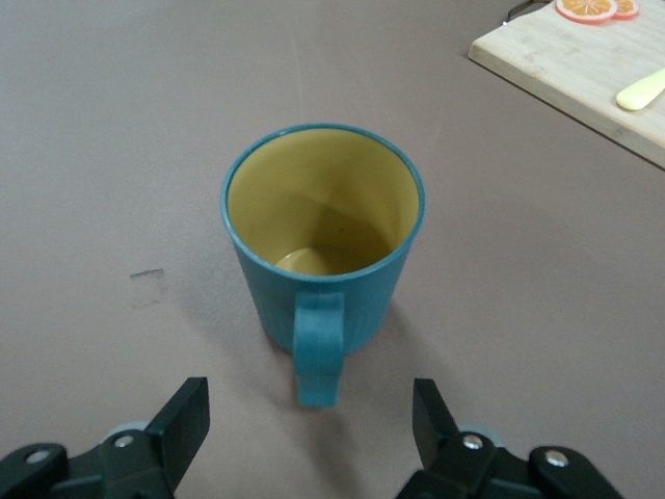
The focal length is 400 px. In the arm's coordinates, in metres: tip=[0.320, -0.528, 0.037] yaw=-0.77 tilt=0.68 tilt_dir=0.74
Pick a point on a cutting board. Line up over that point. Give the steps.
Cutting board: at (574, 64)
Spot straight below the gripper: (312, 428)
Error right in the image ≈ 0.234 m
Error up in the image ≈ 0.303 m
Image right, in the arm's axes = (cos(yaw), sin(yaw)) = (cos(-0.77), sin(-0.77)) = (0.718, -0.696)
Image up, in the arm's axes = (-sin(yaw), cos(yaw)) = (0.696, 0.718)
Move = error right × image right + error up × image up = 0.234 × (0.718, -0.696) + 0.303 × (0.696, 0.718) = (0.379, 0.055) m
Goal = tip + move = (0.320, -0.528) + (0.379, 0.055) = (0.699, -0.473) m
Distance to move = √(0.379² + 0.055²) = 0.383 m
Lined up before the move (within 0.02 m)? 0.383 ≥ 0.02, so no
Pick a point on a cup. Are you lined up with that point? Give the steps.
Cup: at (324, 198)
Spot straight below the gripper: (312, 428)
Error right in the image ≈ 0.006 m
Error up in the image ≈ 0.107 m
Image right, in the arm's axes = (cos(yaw), sin(yaw)) = (cos(-0.77), sin(-0.77)) = (0.718, -0.696)
Image up, in the arm's axes = (-sin(yaw), cos(yaw)) = (0.696, 0.718)
Move = error right × image right + error up × image up = 0.006 × (0.718, -0.696) + 0.107 × (0.696, 0.718) = (0.079, 0.073) m
Goal = tip + move = (0.320, -0.528) + (0.079, 0.073) = (0.399, -0.455) m
Distance to move = √(0.079² + 0.073²) = 0.108 m
Lined up (within 0.02 m)? 0.108 ≥ 0.02, so no
